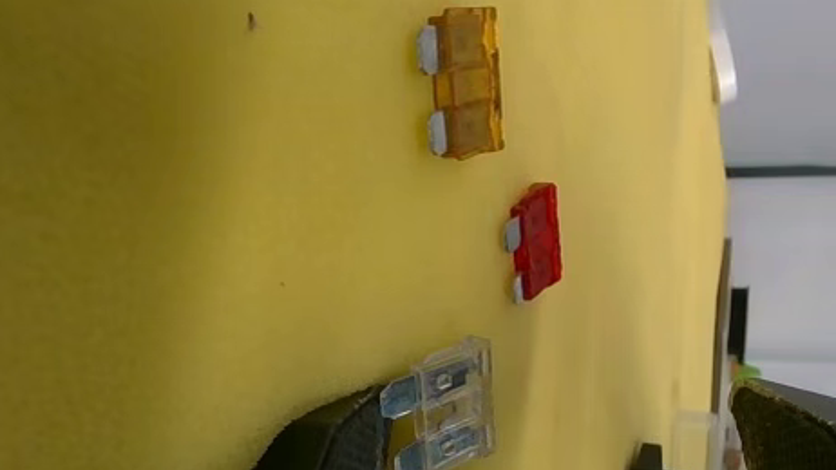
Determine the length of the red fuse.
2.0 centimetres
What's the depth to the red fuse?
13.0 centimetres
